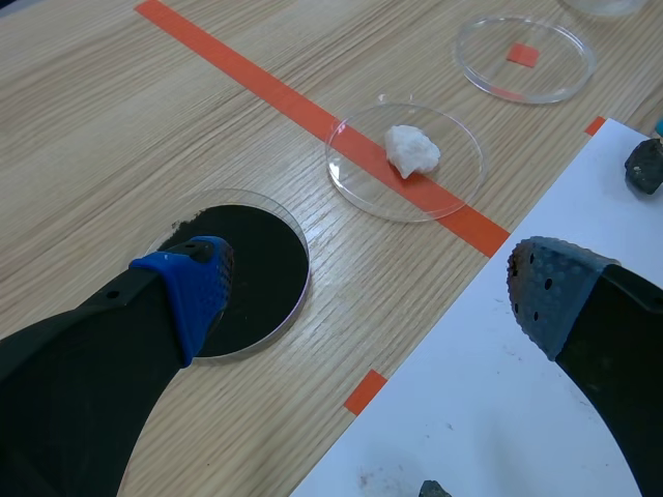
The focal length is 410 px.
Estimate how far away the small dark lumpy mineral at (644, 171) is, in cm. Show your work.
Real size ≈ 2.7 cm
Edge pixels: (644, 141), (644, 192)
Size in the image = 192 − 141 = 51 px
Distance = focal length × real size ÷ size in the image = 410 × 2.7 ÷ 51 = 21.7 cm
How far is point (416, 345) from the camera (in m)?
0.18
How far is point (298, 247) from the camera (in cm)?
19.9
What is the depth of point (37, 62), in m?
0.28
